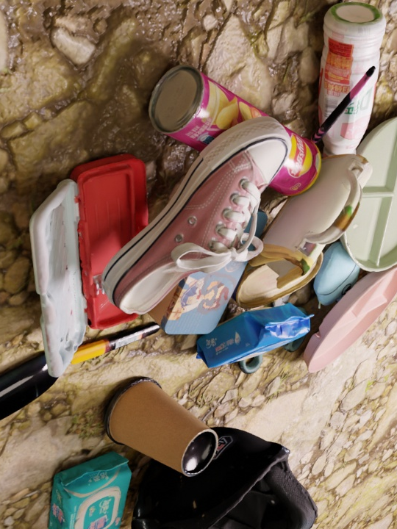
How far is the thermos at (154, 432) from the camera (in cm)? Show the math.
Edge pixels: (109, 398), (217, 449)
Physical size parallel to the image plane ≈ 14.9 cm
Size in pixels = √((217 − 109)² + (449 − 398)²) = 119 px
Focal length ≈ 670 px
Distance from the camera = focal length × physical size / size in pixels = 670 × 14.9 / 119 = 83.9 cm
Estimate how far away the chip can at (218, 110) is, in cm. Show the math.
Edge pixels: (154, 88), (319, 172)
Physical size parallel to the image plane ≈ 19.5 cm
Size in pixels = √((319 − 154)² + (172 − 88)²) = 185 px
Distance from the camera = focal length × physical size / size in pixels = 670 × 19.5 / 185 = 70.6 cm
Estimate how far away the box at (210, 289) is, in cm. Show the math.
Edge pixels: (158, 324), (267, 215)
Physical size parallel to the image plane ≈ 17.8 cm
Size in pixels = √((267 − 158)² + (324 − 215)²) = 154 px
Distance from the camera = focal length × physical size / size in pixels = 670 × 17.8 / 154 = 77.4 cm
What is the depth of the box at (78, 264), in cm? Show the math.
Edge pixels: (133, 156), (55, 377)
Physical size parallel to the image plane ≈ 23.3 cm
Size in pixels = √((133 − 55)² + (377 − 156)²) = 234 px
Distance from the camera = focal length × physical size / size in pixels = 670 × 23.3 / 234 = 66.7 cm
